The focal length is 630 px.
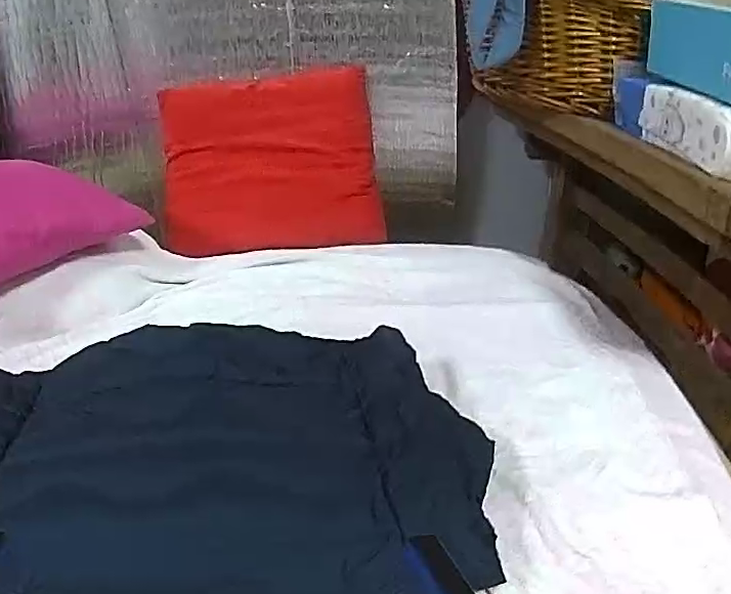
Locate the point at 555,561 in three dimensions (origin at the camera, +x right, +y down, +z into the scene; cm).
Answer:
(16.5, 20.5, 46.6)

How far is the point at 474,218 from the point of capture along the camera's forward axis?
55.48 inches

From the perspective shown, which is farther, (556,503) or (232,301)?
(232,301)

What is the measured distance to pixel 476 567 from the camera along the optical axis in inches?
16.26

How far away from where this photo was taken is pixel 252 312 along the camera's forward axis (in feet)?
2.711

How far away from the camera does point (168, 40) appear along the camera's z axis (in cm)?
113.4

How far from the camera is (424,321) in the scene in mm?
814

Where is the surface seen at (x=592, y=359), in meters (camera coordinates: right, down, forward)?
(0.284, 0.069, 0.743)

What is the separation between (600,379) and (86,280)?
0.703m

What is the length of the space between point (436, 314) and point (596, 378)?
0.230m

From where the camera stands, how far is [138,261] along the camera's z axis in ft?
2.999

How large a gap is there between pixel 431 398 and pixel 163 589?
292 millimetres

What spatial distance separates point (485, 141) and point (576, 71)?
48.5cm

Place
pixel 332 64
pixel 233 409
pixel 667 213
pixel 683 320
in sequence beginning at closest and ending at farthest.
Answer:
pixel 233 409 < pixel 667 213 < pixel 683 320 < pixel 332 64

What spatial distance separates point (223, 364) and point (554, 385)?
0.371 m

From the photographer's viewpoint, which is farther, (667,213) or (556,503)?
(667,213)

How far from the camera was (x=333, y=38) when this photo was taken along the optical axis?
117.8 cm

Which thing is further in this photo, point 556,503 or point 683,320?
point 683,320

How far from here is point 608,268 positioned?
1.254 m

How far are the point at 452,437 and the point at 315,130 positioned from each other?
2.549 ft

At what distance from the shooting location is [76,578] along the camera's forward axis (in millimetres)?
376

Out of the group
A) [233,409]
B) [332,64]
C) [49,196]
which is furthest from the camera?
[332,64]

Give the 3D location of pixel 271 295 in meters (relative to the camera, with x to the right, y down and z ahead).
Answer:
(-0.130, -0.002, 0.873)
